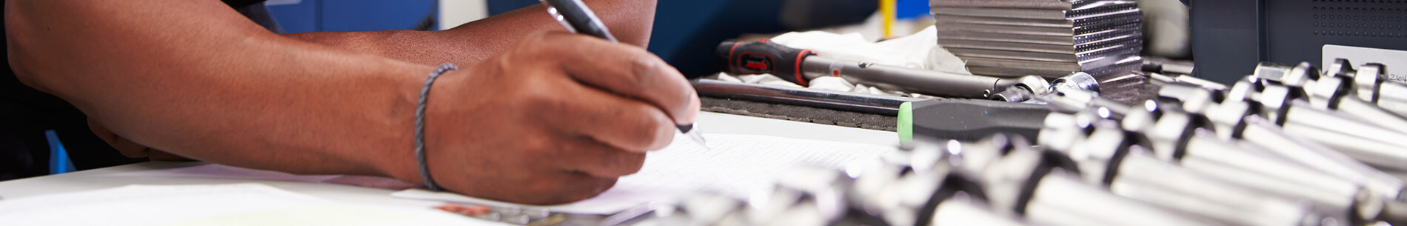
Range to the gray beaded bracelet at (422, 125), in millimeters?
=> 619 millimeters.
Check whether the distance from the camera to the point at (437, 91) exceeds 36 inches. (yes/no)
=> No.
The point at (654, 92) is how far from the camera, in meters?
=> 0.56 meters.
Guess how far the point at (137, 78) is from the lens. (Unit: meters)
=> 0.67 meters.
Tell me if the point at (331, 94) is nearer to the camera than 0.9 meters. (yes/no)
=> Yes.
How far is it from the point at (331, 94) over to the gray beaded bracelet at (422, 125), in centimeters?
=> 6 centimeters.
